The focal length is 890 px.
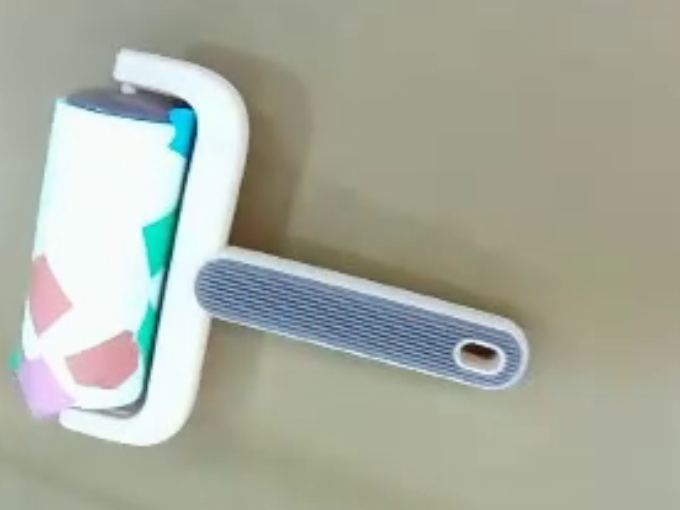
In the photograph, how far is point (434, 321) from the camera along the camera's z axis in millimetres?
293

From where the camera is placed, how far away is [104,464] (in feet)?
1.171

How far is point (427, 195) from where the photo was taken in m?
0.307

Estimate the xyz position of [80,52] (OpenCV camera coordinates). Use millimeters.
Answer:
(-95, -77, 322)

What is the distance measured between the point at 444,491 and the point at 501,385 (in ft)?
0.185

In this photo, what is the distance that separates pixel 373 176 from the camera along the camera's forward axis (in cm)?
31.0

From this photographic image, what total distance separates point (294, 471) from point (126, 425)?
0.068 m

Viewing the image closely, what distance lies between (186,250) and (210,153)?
0.034m

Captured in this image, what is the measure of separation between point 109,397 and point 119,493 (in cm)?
7.4

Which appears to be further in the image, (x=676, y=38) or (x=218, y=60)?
(x=218, y=60)

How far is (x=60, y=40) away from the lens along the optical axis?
323mm

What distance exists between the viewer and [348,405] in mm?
329

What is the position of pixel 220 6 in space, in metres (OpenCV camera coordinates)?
(-0.041, -0.088, 0.309)

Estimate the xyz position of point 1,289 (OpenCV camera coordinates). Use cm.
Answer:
(-13.7, 1.2, 35.0)

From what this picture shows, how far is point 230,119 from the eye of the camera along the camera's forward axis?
288mm

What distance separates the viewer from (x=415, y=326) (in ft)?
0.966

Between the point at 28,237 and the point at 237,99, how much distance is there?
0.112 metres

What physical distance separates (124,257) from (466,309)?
11.3 centimetres

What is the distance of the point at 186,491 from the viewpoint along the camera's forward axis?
35.1cm

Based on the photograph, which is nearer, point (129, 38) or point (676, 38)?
point (676, 38)

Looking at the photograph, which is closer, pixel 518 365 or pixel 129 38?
pixel 518 365
